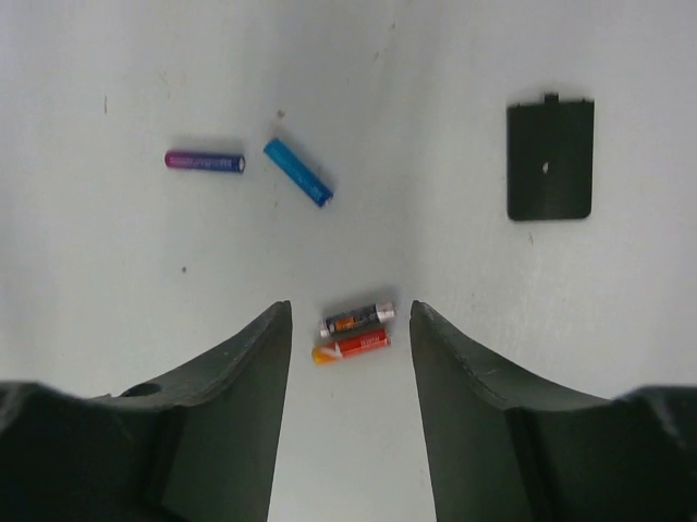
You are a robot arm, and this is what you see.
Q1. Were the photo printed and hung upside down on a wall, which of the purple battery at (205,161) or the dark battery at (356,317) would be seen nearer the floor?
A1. the purple battery

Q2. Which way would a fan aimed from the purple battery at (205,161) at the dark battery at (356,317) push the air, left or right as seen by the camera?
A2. right

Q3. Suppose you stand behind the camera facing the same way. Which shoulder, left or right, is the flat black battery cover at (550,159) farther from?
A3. left

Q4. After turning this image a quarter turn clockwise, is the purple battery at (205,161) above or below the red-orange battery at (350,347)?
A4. above

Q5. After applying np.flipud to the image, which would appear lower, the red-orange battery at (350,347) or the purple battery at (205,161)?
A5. the purple battery

